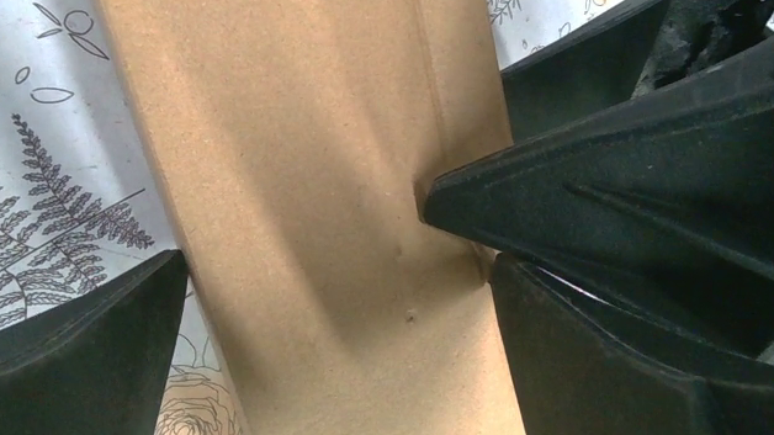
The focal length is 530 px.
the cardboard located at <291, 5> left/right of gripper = Left
